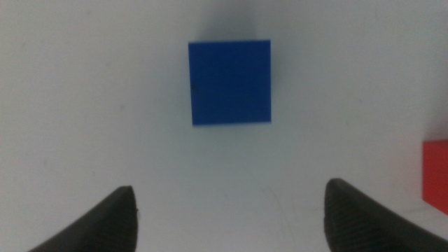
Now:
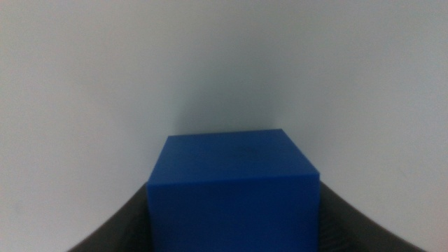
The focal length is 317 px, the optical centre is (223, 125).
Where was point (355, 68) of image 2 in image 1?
[322, 26]
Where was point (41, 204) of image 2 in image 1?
[132, 100]
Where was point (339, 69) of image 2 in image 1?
[312, 27]
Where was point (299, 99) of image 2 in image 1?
[288, 45]
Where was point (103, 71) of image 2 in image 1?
[174, 22]
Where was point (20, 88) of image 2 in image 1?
[129, 29]
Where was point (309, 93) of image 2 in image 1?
[293, 41]
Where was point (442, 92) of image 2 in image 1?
[380, 44]
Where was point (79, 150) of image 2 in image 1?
[157, 68]
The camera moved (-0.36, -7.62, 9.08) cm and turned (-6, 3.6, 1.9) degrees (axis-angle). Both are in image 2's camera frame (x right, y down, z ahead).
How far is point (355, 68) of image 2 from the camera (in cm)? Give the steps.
In image 1: (322, 26)
Lens distortion: small
With the camera's turn undone = (322, 26) rotated by (6, -3.6, -1.9) degrees = (300, -13)
Shift in y = -13 - 68 = -81 px
Pixels from centre = -13 - 125 = -138 px
Depth = (focal length · move down - pixels from centre · move ahead) / shift = (317 · (-7.62) - (-138) · 9.08) / (-81) = (-2415.54 - (-1253.04)) / (-81) = -1162.5 / (-81) = 14.4 cm
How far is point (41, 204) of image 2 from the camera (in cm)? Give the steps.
In image 1: (132, 100)
Lens distortion: small
With the camera's turn undone = (132, 100) rotated by (6, -3.6, -1.9) degrees = (107, 69)
Shift in y = 69 - 204 = -135 px
Pixels from centre = 69 - 125 = -56 px
Depth = (focal length · move down - pixels from centre · move ahead) / shift = (317 · (-7.62) - (-56) · 9.08) / (-135) = (-2415.54 - (-508.48)) / (-135) = -1907.06 / (-135) = 14.1 cm
